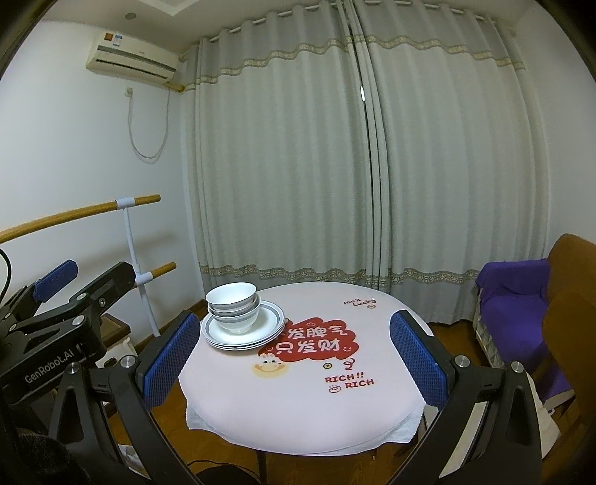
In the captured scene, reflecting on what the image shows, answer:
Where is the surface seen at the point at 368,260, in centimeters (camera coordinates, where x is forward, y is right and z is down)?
(138.5, 47.5, 8.0)

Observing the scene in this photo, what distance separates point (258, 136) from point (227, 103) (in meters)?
0.385

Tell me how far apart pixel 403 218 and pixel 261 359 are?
1.128m

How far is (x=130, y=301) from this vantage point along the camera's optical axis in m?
1.325

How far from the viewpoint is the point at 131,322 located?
1310mm

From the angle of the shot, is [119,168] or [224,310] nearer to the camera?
[224,310]

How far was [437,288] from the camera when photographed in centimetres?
127.7

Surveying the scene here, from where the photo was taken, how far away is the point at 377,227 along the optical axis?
1.268m

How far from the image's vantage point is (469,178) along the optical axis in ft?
3.174

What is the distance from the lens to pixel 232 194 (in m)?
1.585

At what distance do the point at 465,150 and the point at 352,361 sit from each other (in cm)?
125.9

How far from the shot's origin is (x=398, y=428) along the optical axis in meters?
0.233

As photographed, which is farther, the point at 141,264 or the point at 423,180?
the point at 141,264

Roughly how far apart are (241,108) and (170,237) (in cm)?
117.2

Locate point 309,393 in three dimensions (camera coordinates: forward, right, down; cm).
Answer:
(33.4, 2.9, 24.8)

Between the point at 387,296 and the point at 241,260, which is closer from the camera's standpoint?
the point at 387,296

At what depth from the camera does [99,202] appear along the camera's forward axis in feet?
3.641

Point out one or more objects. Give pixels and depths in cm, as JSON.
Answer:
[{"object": "round table", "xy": [298, 418], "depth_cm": 28.3}]
